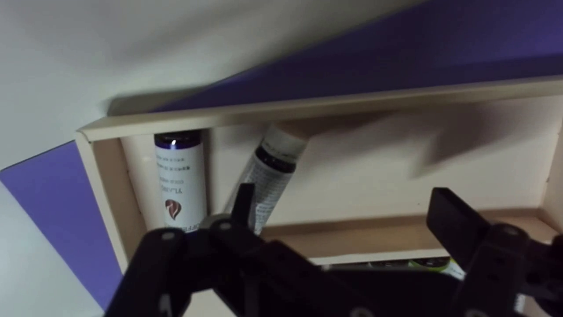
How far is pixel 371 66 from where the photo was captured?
167mm

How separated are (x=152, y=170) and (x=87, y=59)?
0.067 metres

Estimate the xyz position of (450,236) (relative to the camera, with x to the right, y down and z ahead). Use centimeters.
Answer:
(7.2, 3.3, 14.0)

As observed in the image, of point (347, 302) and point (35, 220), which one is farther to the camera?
point (35, 220)

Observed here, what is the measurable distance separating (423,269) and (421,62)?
0.366ft

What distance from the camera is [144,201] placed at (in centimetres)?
19.6

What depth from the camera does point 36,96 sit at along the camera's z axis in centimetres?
17.5

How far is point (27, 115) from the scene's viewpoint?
7.04 inches

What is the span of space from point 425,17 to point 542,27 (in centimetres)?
5.9

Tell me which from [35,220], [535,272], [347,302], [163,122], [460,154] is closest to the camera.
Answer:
[347,302]

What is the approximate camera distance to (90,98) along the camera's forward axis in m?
0.175

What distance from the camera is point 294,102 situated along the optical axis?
0.165 metres

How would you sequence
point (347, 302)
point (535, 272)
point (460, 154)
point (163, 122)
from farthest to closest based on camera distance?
point (460, 154) > point (163, 122) > point (535, 272) > point (347, 302)

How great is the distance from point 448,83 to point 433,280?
117 millimetres

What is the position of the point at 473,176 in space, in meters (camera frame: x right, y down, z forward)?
(0.112, 0.010, 0.190)

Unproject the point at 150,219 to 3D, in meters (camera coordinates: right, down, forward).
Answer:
(-0.083, 0.037, 0.201)

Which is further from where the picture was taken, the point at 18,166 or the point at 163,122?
the point at 18,166

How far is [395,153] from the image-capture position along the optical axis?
0.185 meters

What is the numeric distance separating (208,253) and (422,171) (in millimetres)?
135

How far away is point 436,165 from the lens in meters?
0.188

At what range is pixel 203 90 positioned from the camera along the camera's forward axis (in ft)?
0.566

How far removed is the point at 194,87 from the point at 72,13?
66 mm

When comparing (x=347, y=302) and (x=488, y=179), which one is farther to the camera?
(x=488, y=179)
